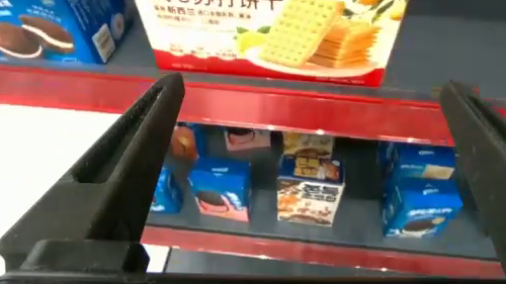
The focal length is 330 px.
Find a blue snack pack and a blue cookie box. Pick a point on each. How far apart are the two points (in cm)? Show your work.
Blue snack pack: at (423, 203), depth ≈ 53.6 cm
Blue cookie box: at (167, 197), depth ≈ 61.1 cm
Offset in the image plane ≈ 44.2 cm
Depth offset = 61.1 - 53.6 = 7.5 cm
Total distance = sqrt(offset in the image plane^2 + depth offset^2) = sqrt(44.2^2 + 7.5^2) = 44.8 cm
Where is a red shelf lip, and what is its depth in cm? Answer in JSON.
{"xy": [235, 105], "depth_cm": 30.9}
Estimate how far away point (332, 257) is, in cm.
62.0
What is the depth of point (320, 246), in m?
0.613
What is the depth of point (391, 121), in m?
0.305
